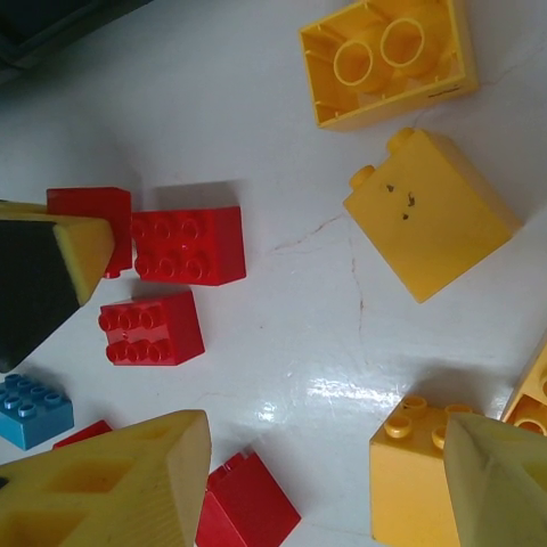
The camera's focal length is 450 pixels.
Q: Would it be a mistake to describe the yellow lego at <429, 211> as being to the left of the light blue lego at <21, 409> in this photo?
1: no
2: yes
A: 2
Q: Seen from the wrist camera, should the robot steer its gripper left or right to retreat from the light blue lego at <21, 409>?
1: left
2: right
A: 2
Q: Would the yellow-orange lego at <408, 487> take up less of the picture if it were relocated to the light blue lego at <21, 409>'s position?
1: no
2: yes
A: 2
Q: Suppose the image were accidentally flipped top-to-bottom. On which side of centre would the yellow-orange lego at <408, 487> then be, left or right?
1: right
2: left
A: 1
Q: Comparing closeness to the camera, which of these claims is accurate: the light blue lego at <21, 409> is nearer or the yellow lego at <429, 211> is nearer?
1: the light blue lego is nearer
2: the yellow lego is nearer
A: 2
